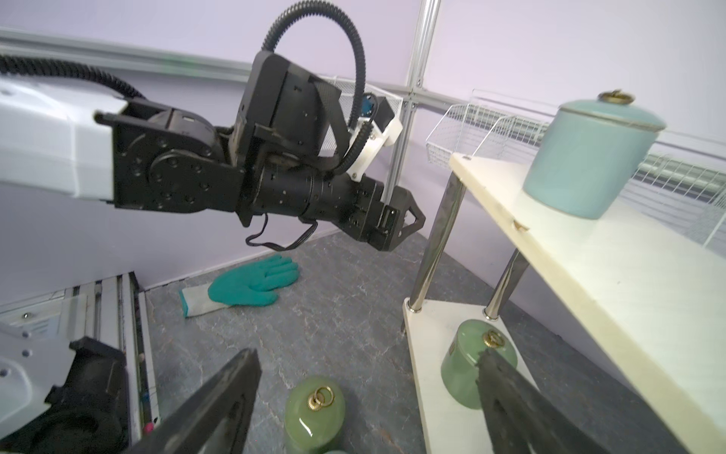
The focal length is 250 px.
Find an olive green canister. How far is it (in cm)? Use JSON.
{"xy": [459, 365], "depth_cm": 35.4}
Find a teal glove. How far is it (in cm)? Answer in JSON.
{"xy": [252, 286], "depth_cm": 53.4}
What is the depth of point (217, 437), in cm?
8.0
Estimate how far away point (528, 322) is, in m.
0.616
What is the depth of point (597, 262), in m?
0.180
